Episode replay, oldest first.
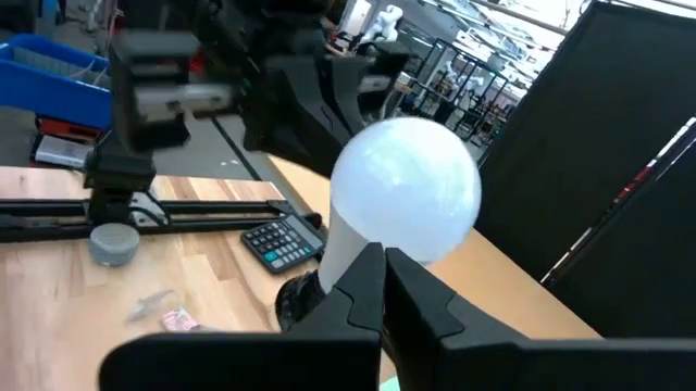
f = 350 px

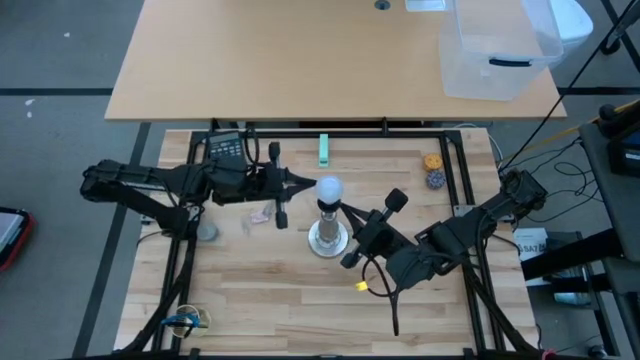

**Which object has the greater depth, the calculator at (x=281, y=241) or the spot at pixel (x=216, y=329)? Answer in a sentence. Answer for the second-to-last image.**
Comparing the calculator at (x=281, y=241) with the spot at pixel (x=216, y=329), the object at greater depth is the calculator at (x=281, y=241).

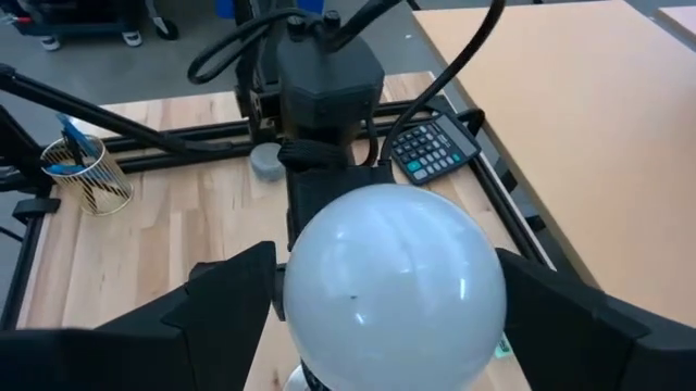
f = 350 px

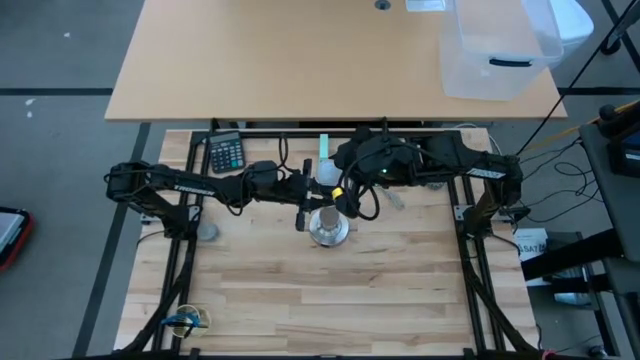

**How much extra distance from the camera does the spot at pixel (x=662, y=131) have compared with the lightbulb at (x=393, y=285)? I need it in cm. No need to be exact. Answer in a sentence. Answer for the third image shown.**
The depth of the spot at pixel (x=662, y=131) exceeds that of the lightbulb at (x=393, y=285) by 66 cm.

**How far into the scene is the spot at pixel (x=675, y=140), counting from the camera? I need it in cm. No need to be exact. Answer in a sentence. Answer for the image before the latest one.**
The spot at pixel (x=675, y=140) appears at a camera distance of 74 cm.

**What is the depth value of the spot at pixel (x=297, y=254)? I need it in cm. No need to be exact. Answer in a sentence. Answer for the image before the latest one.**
The estimated depth of the spot at pixel (x=297, y=254) from the camera is 10 cm.

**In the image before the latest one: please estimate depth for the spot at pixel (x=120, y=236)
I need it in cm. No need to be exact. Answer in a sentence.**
The spot at pixel (x=120, y=236) is at a depth of 53 cm.

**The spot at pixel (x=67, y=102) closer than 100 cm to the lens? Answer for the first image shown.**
no

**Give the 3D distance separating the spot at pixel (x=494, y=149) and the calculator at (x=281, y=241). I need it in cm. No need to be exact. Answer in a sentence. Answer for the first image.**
distance from the spot at pixel (x=494, y=149) to the calculator at (x=281, y=241) is roughly 102 cm

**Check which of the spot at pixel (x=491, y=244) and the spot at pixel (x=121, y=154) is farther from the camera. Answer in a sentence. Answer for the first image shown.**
Checking the spot at pixel (x=491, y=244) against the spot at pixel (x=121, y=154), the farther from the camera turns out to be the spot at pixel (x=491, y=244).

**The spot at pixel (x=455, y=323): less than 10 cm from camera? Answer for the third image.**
yes

